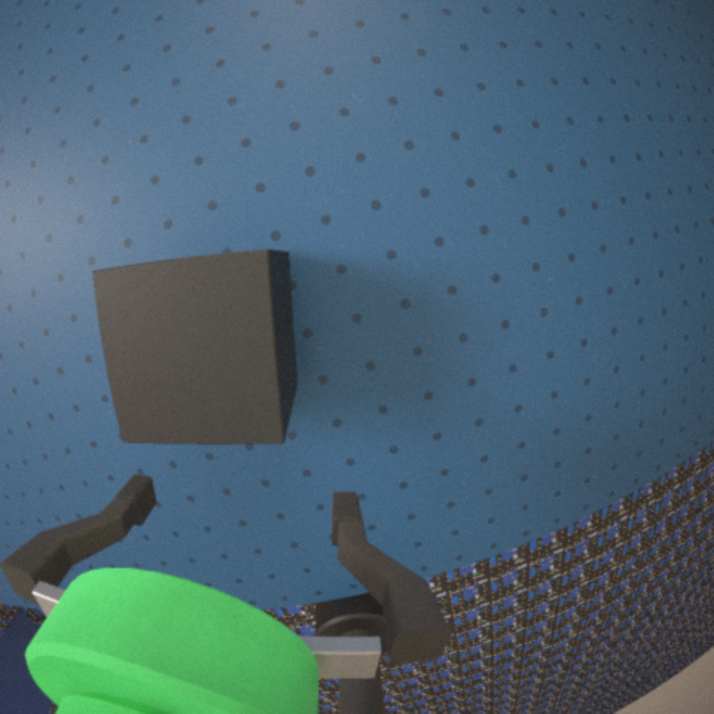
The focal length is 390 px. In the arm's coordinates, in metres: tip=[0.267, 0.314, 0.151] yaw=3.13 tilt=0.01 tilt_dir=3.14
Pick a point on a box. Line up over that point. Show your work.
Box: pixel (200, 348)
Going straight down, the gripper lands at: (274, 399)
Offset right in the picture: about -0.022 m
Offset up in the picture: about 0.060 m
Picture right, in the arm's axes = (cos(yaw), sin(yaw)) = (cos(3.13), sin(3.13)) = (-1.000, 0.012)
Picture up, in the arm's axes = (-sin(yaw), cos(yaw)) = (-0.012, -1.000)
Move = offset right * picture right + offset up * picture up = -0.022 * (-1.000, 0.012) + 0.060 * (-0.012, -1.000) = (0.021, -0.060) m
New position = tip + move = (0.267, 0.314) + (0.021, -0.060) = (0.288, 0.254) m
Distance to move = sqrt(0.021^2 + (-0.060)^2) = 0.064 m
Lined up already (within 0.02 m)? 0.064 >= 0.02, so no
